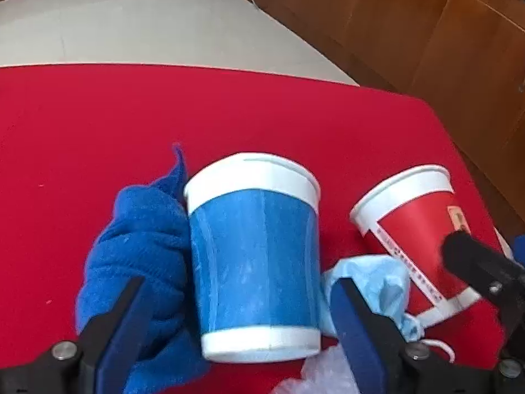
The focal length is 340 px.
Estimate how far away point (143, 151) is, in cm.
25.1
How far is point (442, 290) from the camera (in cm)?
14.5
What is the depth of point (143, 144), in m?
0.26
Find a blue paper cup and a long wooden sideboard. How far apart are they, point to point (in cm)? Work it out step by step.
Blue paper cup: at (252, 205), depth ~ 14.9 cm
Long wooden sideboard: at (415, 4), depth ~ 88.8 cm
Offset in the image plane ~ 87.0 cm
Depth offset = 88.8 - 14.9 = 73.9 cm
Distance = sqrt(offset in the image plane**2 + depth offset**2) = sqrt(87.0**2 + 73.9**2) = 114.1 cm
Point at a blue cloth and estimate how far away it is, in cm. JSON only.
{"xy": [143, 240], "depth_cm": 14.7}
